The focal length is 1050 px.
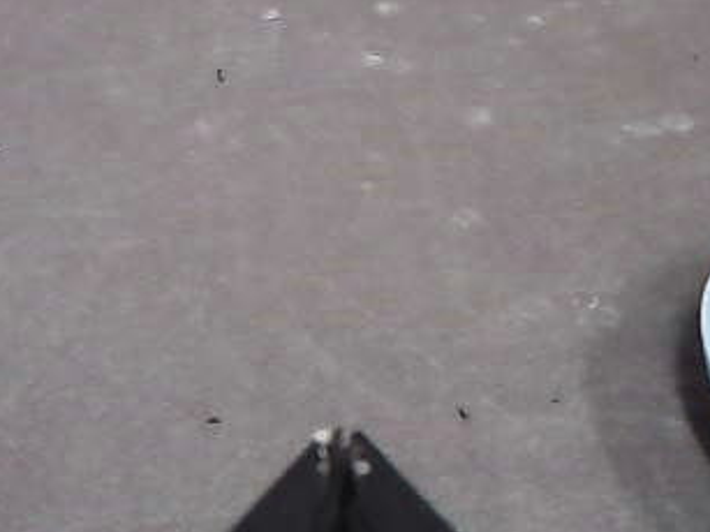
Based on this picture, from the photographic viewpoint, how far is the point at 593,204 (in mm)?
406

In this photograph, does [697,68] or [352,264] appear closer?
[352,264]

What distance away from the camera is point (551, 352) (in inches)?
12.96

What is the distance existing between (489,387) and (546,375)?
0.019 meters

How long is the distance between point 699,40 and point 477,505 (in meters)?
0.352

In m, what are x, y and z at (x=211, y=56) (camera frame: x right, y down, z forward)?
(-0.072, -0.106, 0.529)

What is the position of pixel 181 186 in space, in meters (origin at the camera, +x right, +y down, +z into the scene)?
(-0.069, -0.032, 0.417)

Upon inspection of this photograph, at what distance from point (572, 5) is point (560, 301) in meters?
0.285

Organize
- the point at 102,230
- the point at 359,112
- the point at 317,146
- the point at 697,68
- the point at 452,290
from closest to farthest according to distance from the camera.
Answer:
the point at 452,290 < the point at 102,230 < the point at 317,146 < the point at 359,112 < the point at 697,68

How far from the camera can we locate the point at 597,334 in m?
0.337

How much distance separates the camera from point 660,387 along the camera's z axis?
31.6 centimetres

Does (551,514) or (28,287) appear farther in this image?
(28,287)

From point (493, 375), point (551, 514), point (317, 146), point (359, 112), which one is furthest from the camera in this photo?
point (359, 112)

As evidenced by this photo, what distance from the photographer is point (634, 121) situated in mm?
466

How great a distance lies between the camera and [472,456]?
291mm

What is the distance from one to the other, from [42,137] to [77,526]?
229 millimetres

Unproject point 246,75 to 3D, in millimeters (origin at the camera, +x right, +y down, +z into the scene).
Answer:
(-53, -93, 509)

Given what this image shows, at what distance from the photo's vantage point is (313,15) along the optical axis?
575 millimetres

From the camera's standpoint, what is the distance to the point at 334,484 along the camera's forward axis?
4.45 inches

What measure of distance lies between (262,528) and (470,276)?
268mm

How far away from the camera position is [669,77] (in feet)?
1.662

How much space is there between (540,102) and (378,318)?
183mm
